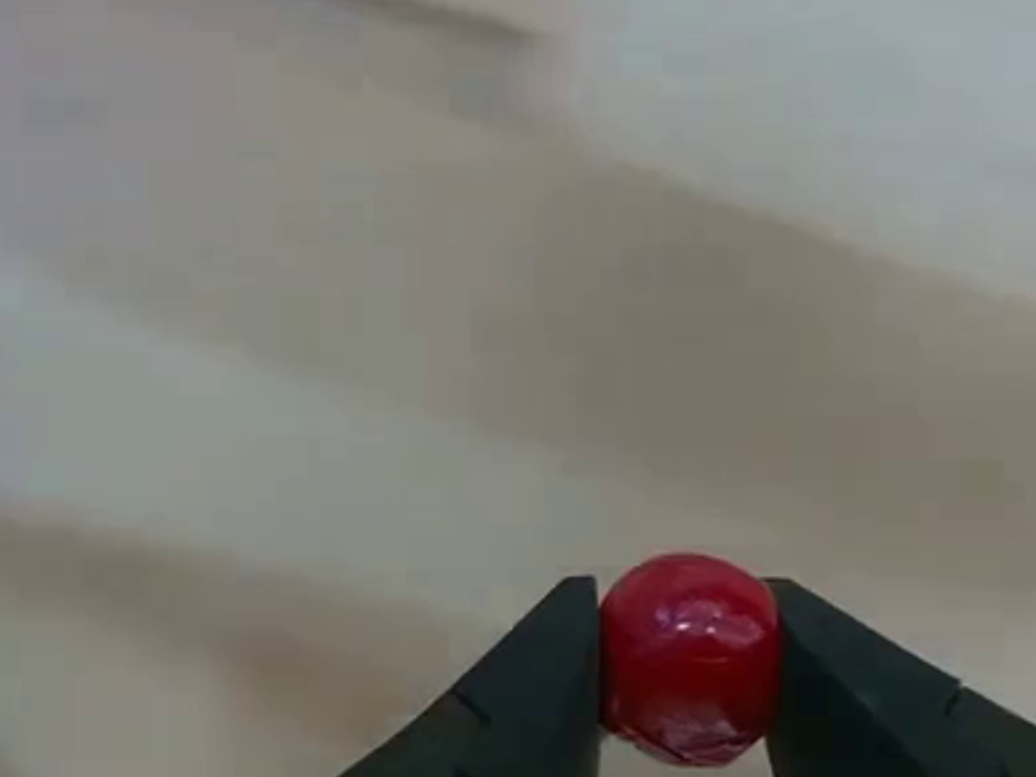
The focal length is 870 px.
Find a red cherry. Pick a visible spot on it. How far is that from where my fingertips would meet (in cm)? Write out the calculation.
Where the fingertips would meet: at (701, 613), depth ≈ 10.9 cm
Red cherry: at (687, 607), depth ≈ 9.2 cm
Ahead = object depth - fingertip depth = 9.2 - 10.9 = -1.7 cm
Right of the fingertips ≈ -0.3 cm
Down from the fingertips ≈ -0.3 cm
Distance = √(ahead² + right² + down²) = √((-1.7)² + (-0.3)² + (-0.3)²) = 1.8 cm
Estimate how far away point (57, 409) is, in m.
0.141
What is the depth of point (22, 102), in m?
0.131
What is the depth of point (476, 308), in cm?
12.9
